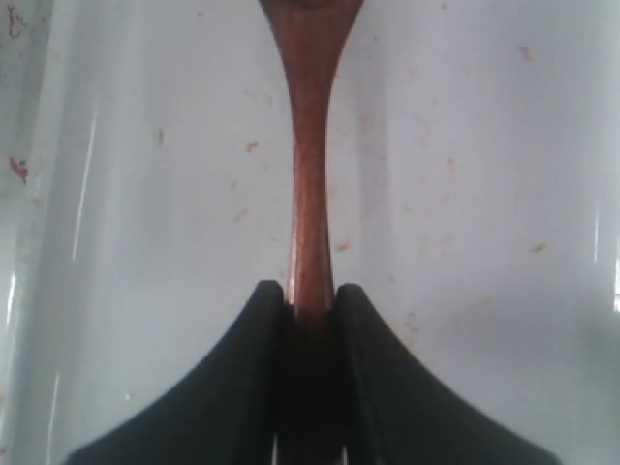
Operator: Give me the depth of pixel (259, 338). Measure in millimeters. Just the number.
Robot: 91
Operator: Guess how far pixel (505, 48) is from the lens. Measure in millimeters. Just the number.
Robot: 171
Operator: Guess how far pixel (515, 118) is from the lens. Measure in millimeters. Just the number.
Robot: 167
